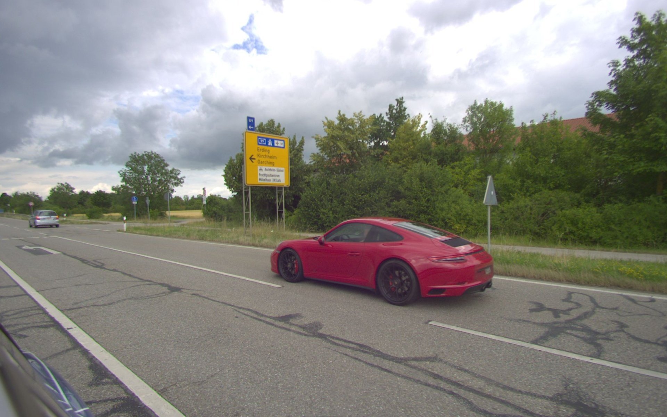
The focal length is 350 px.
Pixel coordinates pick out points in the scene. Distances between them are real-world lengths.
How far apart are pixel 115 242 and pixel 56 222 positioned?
18.9 m

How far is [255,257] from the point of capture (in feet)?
33.1

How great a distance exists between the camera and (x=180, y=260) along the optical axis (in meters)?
9.96

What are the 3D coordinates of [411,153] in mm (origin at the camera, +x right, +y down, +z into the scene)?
(5380, -3397, 22387)

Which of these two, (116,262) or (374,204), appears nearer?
(116,262)

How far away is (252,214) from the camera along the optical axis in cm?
2754

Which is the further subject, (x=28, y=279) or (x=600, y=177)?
(x=600, y=177)

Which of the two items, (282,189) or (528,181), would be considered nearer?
(528,181)

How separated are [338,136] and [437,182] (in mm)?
8154

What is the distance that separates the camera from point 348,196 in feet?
66.0

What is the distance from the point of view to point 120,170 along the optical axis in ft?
144

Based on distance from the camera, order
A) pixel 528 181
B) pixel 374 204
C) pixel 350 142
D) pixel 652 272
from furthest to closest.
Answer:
1. pixel 350 142
2. pixel 374 204
3. pixel 528 181
4. pixel 652 272

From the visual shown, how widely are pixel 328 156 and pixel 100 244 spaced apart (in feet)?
46.4

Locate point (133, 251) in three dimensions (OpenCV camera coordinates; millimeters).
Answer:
(-6762, 1503, 12053)

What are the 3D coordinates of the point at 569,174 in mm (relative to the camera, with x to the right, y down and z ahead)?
(10923, -1433, 15711)

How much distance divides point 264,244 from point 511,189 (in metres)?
11.6

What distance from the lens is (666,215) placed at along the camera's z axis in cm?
1116

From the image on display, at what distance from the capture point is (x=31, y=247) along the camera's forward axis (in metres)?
13.7

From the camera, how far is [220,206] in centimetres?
3490

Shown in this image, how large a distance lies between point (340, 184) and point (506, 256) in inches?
691

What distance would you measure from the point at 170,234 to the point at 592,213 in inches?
773

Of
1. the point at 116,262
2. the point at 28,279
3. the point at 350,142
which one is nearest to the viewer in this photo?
the point at 28,279

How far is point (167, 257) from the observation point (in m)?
10.4
